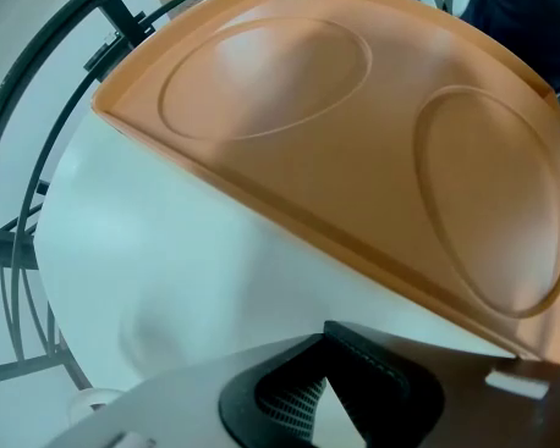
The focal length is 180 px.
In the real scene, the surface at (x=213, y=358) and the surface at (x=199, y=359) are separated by 1.0 centimetres, point to point.
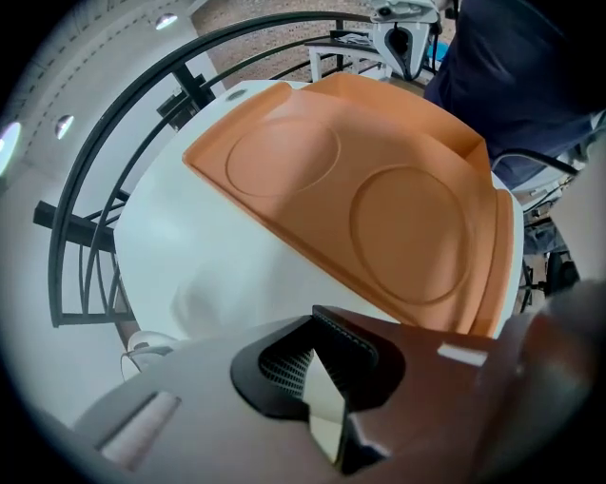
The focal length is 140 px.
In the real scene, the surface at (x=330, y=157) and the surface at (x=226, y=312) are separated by 17.3 centimetres, point to point.
